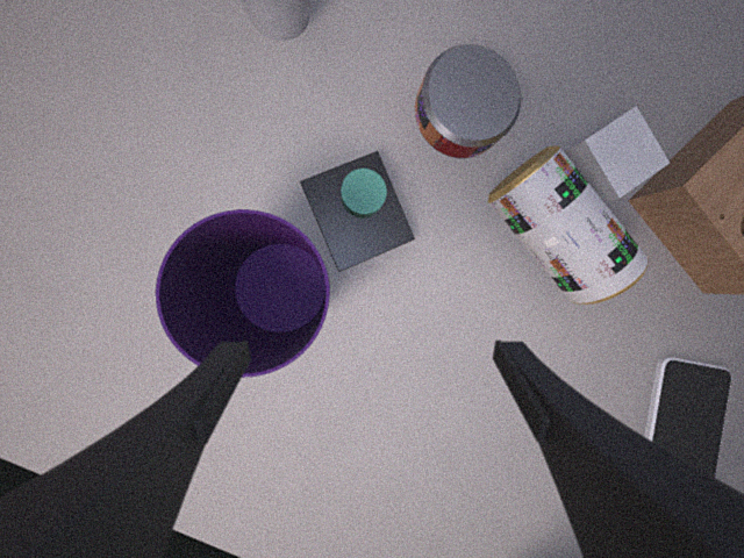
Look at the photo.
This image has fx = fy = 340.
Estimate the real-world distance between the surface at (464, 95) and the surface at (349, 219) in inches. 5.4
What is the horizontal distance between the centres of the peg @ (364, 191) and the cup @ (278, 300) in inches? 4.0
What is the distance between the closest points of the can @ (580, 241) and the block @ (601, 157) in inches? 0.2
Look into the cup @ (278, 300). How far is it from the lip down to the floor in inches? 4.6
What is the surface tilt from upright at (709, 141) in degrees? 0
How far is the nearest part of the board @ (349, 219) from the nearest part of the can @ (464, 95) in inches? 1.8
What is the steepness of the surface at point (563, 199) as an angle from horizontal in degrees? 13
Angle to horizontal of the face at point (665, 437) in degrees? 0
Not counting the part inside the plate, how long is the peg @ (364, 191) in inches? 0.8
